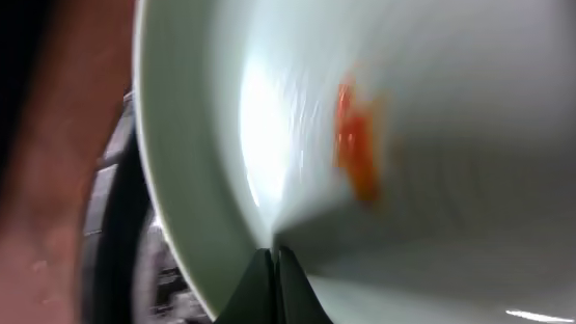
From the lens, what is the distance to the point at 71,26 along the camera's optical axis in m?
0.110

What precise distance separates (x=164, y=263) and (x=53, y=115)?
7.2 cm

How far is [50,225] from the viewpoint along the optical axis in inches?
5.68

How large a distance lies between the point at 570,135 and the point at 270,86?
7.2 centimetres

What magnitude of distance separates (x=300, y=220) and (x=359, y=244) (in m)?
0.018

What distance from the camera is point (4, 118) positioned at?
12.4cm

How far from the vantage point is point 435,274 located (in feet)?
0.307

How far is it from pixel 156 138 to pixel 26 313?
0.148 metres

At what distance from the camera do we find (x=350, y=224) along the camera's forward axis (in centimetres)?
9.5

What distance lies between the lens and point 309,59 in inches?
3.52

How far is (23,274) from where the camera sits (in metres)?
0.160

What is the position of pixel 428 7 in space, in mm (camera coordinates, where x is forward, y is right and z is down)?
(79, 33, -36)

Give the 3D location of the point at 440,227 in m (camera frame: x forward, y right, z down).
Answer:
(0.090, 0.040, 0.017)

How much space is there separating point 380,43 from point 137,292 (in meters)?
0.117

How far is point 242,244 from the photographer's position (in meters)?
0.104

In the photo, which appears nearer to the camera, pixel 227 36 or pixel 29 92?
pixel 227 36

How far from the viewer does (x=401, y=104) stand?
87 millimetres

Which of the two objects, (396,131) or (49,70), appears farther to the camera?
(49,70)

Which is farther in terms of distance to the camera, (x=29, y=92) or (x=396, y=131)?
(x=29, y=92)

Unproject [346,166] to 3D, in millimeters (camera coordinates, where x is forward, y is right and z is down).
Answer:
(93, 16, 1)
